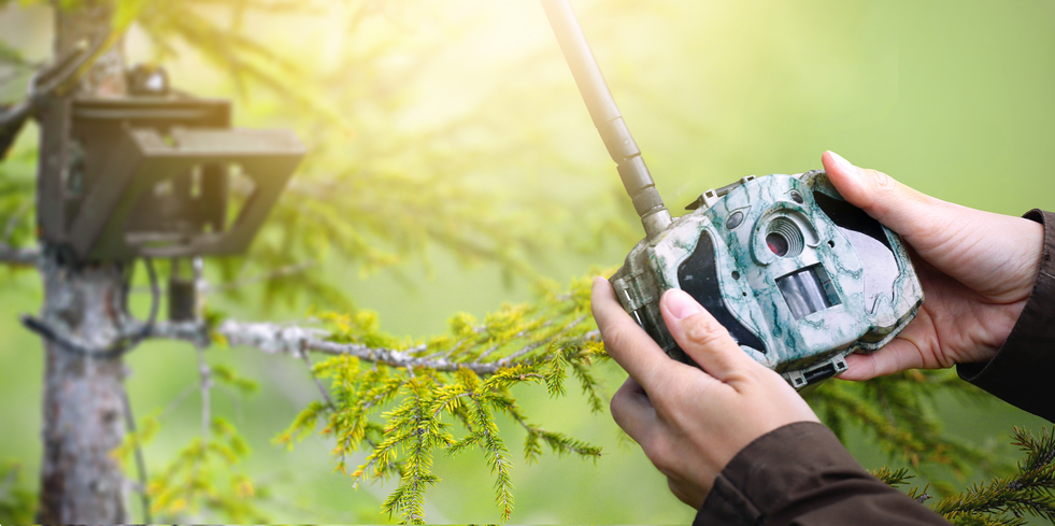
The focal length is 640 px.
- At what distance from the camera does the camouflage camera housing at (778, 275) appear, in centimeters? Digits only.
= 29.8
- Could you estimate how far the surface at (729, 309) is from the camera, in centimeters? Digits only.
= 29.6
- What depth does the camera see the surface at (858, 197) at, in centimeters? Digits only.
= 32.0
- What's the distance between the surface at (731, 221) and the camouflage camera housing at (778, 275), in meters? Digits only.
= 0.033
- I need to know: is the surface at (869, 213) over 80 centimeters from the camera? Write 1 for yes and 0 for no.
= 0
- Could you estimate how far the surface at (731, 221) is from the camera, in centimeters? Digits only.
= 30.2
